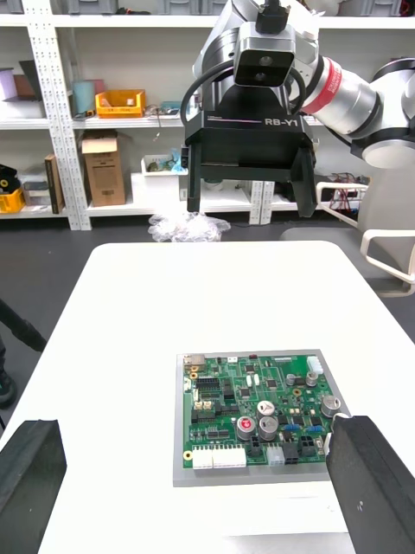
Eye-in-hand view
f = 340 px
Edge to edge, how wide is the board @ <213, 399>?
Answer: 15.5 centimetres
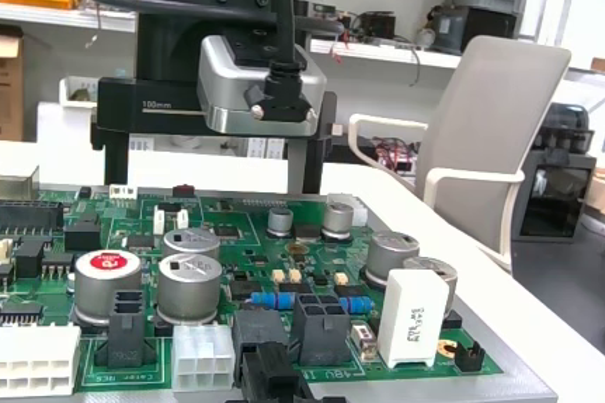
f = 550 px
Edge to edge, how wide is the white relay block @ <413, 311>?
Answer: 1.8 centimetres
